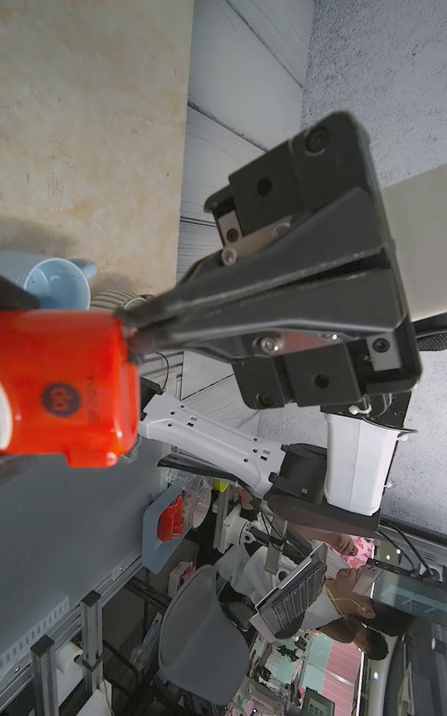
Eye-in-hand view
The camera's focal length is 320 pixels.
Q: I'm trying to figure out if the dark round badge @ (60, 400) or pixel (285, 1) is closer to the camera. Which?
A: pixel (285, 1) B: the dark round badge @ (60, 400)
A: B
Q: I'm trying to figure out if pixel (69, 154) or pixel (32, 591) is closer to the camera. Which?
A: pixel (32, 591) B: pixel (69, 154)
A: B
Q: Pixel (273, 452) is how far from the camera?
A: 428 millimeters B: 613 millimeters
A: A
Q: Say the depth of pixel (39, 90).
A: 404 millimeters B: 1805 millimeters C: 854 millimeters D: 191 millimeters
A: A
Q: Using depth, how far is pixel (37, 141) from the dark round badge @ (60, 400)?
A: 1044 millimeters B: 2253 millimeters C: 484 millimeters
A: C
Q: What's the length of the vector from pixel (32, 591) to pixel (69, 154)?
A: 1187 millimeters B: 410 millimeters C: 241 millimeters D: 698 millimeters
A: D
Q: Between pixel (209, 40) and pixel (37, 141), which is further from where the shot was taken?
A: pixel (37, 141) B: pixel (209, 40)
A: B
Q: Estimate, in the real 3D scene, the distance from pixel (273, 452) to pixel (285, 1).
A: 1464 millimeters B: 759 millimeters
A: B
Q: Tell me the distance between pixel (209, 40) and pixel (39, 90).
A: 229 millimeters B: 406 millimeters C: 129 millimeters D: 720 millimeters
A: B
